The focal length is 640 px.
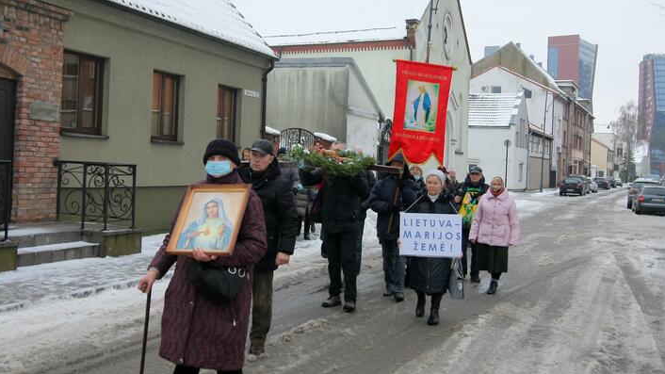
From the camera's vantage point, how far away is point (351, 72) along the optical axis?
877 inches

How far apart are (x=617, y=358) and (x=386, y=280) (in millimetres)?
3306

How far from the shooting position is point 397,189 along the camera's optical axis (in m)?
8.25

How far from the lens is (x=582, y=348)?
6.24 m

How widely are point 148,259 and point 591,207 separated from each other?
27476 millimetres

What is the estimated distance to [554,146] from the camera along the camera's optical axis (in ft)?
222

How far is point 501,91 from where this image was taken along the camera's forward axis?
59.4 meters

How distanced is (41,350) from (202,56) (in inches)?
386

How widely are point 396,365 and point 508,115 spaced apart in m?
45.5

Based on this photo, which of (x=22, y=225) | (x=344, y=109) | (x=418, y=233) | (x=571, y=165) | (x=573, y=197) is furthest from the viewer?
(x=571, y=165)

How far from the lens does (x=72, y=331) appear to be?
620 centimetres

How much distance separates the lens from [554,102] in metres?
66.0

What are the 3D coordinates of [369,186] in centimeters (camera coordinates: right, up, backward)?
(47, 1, -806)

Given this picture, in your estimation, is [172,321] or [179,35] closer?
[172,321]

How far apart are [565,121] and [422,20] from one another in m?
47.8

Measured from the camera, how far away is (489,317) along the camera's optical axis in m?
7.47

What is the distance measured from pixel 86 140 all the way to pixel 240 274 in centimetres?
874

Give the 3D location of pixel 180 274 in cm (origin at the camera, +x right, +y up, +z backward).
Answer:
(-85, -49, -356)

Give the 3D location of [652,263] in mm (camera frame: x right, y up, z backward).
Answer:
(6130, -1463, -12337)

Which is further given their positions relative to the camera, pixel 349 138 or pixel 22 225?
pixel 349 138

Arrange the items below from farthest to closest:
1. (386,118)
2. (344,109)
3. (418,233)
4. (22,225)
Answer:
(386,118), (344,109), (22,225), (418,233)

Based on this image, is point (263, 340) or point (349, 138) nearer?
point (263, 340)

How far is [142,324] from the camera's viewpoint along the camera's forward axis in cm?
658
